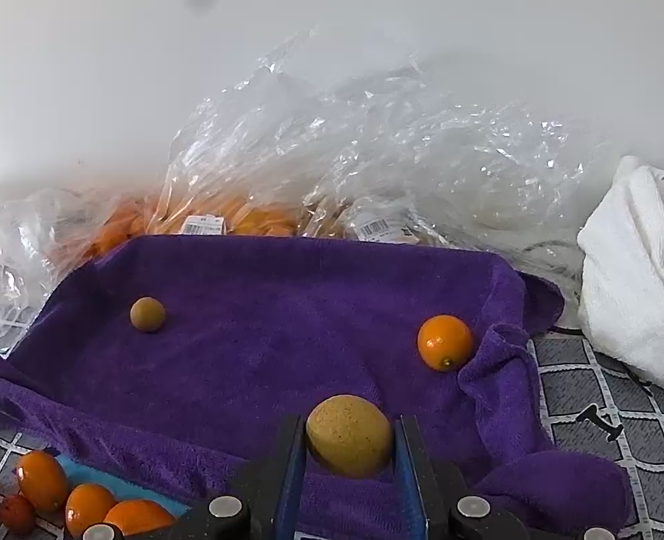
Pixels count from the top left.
Operator: am i right that the purple towel at (273,334) is further from camera than the spot at pixel (169,265)
Robot: No
Operator: Say the depth of the yellow fruit at (350,434). I need it in centimetres.
Robot: About 10.4 centimeters
Operator: What distance is there between the spot at pixel (512,438) and the yellow fruit at (350,434), in centimetres?
Robot: About 10.3 centimeters
Operator: Let me know the depth of the spot at pixel (512,438). I need it in centimetres.
Robot: About 16.5 centimeters
